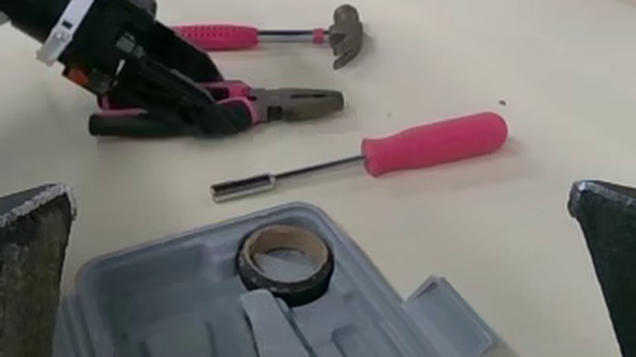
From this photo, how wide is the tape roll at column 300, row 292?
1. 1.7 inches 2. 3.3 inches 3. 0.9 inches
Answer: 1.
